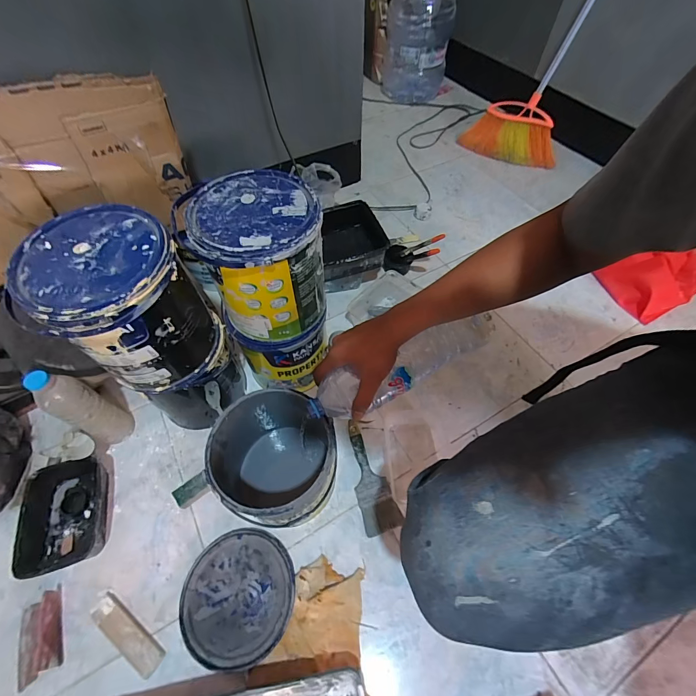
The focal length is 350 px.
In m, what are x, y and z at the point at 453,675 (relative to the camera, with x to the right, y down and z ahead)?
(0.152, 0.471, 0.502)

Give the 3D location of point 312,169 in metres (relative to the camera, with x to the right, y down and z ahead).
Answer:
(-0.092, -0.466, 0.906)

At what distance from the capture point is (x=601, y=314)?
0.871 metres

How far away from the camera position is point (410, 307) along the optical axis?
18.51 inches

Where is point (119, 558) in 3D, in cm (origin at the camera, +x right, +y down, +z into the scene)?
(-38.5, 35.4, 58.5)

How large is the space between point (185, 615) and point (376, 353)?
506 mm

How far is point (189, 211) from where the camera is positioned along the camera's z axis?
46.6 cm

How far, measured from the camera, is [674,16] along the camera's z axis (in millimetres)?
887

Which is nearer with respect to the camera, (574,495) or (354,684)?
(574,495)

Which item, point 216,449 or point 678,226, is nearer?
point 678,226

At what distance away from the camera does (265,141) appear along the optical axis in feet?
2.975

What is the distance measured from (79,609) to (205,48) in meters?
1.014

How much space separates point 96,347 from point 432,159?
1.190 meters

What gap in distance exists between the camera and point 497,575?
294mm

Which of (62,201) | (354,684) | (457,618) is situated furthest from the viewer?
(62,201)

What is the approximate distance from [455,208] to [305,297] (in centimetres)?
76.9

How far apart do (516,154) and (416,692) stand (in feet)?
4.779

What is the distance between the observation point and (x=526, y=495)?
312 millimetres

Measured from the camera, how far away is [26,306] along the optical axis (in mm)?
376

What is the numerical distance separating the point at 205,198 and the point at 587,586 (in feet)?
1.953

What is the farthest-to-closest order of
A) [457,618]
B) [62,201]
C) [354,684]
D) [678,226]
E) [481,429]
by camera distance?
1. [481,429]
2. [62,201]
3. [354,684]
4. [457,618]
5. [678,226]

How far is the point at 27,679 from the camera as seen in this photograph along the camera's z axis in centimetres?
48.6

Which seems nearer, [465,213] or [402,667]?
[402,667]
